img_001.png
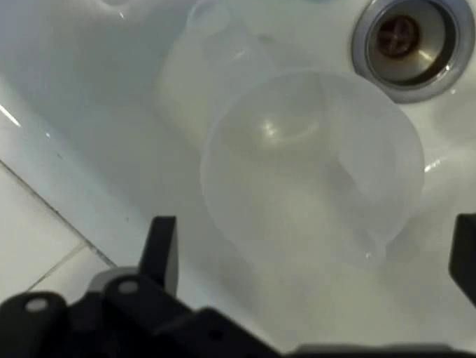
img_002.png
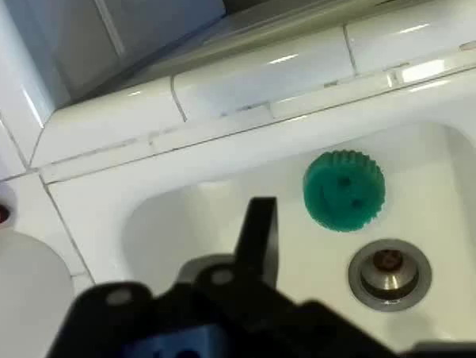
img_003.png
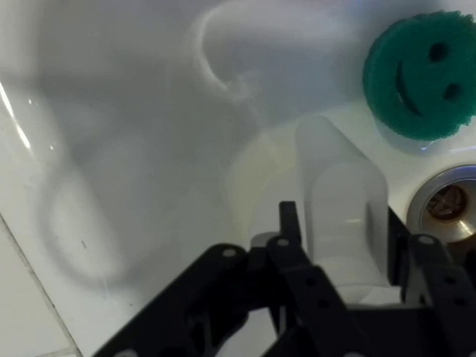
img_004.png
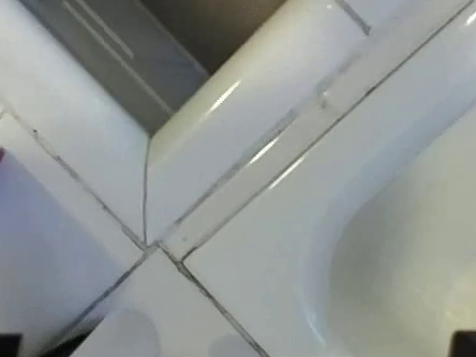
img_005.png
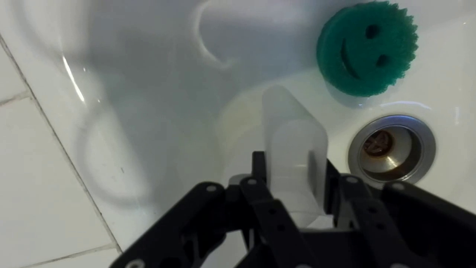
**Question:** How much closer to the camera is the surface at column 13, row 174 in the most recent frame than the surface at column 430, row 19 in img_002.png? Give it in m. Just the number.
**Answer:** 0.268

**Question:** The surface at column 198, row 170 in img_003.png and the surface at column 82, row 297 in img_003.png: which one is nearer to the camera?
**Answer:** surface at column 82, row 297 in img_003.png

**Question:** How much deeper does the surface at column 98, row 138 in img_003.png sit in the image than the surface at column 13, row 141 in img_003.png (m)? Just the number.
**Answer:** 0.031

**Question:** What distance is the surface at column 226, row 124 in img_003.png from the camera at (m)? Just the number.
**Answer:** 0.338

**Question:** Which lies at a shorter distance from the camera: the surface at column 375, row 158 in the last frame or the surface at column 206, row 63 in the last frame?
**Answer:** surface at column 206, row 63 in the last frame

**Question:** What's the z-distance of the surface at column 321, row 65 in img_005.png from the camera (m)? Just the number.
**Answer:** 0.307

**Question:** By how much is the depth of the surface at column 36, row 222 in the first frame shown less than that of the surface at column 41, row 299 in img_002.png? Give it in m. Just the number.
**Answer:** 0.299

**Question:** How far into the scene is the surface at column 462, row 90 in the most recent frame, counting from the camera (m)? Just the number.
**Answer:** 0.332

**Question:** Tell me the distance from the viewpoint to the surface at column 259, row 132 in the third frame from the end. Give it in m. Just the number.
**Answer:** 0.340

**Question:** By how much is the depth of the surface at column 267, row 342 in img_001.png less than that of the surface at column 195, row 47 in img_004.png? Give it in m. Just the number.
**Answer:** 0.936

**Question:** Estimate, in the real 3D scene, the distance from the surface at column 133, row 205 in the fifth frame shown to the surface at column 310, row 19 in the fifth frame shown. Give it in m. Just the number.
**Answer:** 0.273

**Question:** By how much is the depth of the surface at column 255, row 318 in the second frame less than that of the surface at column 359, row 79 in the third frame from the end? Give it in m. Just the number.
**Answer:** 0.214

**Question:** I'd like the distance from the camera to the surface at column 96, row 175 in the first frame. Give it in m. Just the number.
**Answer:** 0.309

